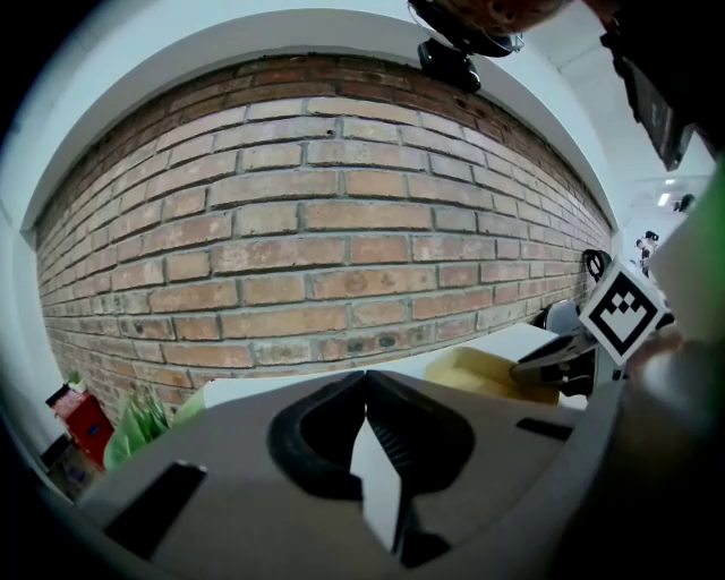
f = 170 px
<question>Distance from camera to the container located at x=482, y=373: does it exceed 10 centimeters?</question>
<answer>Yes</answer>
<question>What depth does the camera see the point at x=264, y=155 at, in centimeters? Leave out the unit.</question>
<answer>22</answer>
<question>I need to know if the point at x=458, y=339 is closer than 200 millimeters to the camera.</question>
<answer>No</answer>
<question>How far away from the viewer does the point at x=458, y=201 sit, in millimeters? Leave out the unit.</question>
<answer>306</answer>
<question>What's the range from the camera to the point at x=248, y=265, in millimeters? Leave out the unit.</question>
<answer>248</answer>
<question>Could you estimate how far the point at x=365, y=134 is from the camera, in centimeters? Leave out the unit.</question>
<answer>25</answer>
